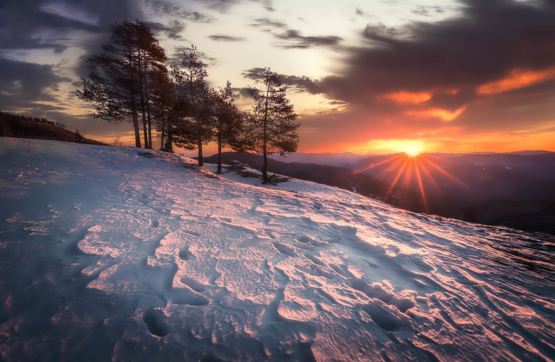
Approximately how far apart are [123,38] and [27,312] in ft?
70.4

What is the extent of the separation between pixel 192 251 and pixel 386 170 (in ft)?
204

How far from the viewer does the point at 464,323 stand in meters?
2.71

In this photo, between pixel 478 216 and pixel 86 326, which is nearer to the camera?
pixel 86 326

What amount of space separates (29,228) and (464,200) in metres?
53.8

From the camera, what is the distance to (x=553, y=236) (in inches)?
279

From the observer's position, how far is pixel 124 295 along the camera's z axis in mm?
2459

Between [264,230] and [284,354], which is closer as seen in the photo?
[284,354]

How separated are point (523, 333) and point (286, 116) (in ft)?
56.5

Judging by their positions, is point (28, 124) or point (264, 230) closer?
point (264, 230)

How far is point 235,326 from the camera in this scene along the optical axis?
7.28 feet

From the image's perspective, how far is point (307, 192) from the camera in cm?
1639

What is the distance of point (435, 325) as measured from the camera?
262 cm

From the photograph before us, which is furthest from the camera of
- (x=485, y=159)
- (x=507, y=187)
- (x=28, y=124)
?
(x=485, y=159)

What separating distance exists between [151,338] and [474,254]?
7.61 metres

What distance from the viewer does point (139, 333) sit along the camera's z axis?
79.1 inches

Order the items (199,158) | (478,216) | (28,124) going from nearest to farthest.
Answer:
(199,158) → (28,124) → (478,216)

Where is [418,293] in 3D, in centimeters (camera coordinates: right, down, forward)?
(253, 203, 321)

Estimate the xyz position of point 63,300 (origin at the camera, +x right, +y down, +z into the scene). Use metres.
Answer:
(-2.70, 1.50, 2.26)

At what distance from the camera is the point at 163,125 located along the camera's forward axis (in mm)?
16922

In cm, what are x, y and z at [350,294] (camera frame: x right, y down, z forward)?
(122, 191, 301)

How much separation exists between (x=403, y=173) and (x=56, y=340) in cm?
6305

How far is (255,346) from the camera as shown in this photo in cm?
203
